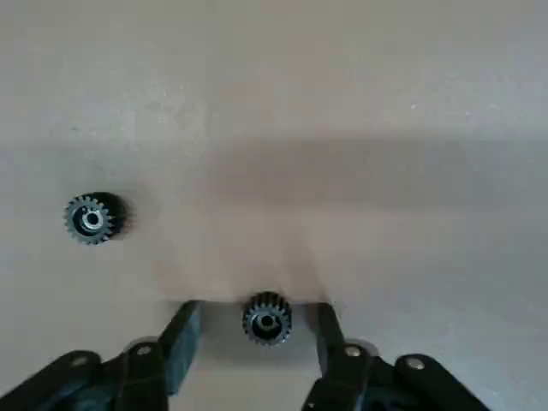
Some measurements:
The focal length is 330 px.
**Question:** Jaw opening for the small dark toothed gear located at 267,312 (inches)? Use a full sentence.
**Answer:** The width of the small dark toothed gear located at 267,312 is 0.8 inches.

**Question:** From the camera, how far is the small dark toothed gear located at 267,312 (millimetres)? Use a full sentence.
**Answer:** Along the camera's viewing axis, the small dark toothed gear located at 267,312 is 146 millimetres out.

